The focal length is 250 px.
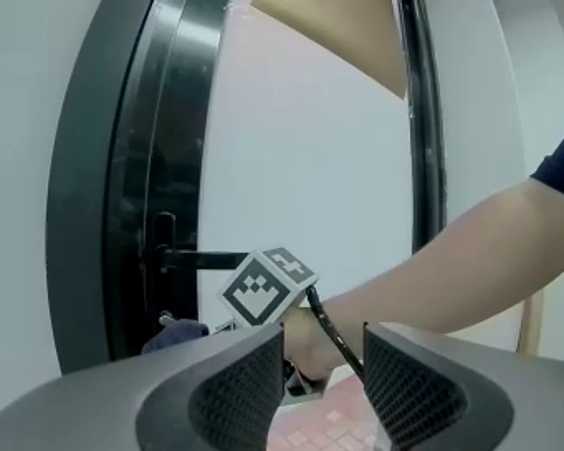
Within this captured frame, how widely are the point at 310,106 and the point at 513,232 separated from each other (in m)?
0.433

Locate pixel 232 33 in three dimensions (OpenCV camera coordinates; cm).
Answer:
(-9.9, -34.2, 38.1)

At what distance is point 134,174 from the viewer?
11.32 inches

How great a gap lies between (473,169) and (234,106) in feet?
2.510

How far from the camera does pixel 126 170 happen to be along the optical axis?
0.920 feet

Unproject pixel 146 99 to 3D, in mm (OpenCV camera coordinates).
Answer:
(-179, -159, 287)

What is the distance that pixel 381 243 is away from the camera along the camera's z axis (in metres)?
0.640

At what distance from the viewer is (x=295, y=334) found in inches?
9.61

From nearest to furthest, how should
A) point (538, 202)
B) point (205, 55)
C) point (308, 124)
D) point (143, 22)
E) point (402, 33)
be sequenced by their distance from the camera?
point (538, 202), point (143, 22), point (205, 55), point (308, 124), point (402, 33)

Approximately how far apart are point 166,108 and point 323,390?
1.335ft

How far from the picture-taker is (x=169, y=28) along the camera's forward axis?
0.962ft

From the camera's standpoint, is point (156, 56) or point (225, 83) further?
point (225, 83)

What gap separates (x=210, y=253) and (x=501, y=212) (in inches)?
13.69

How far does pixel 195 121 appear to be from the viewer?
0.355 m

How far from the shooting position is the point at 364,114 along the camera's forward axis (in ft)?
1.911

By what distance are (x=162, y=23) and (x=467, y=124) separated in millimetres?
890

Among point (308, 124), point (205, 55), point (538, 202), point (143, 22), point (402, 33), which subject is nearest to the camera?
point (538, 202)

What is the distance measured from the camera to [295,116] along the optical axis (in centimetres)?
46.7

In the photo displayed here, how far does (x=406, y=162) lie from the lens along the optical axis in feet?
2.307

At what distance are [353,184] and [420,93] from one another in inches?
20.62

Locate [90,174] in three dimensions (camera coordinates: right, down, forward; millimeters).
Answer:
(-216, -54, 246)

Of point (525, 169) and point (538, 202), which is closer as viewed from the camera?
point (538, 202)

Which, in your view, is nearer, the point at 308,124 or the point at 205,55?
the point at 205,55
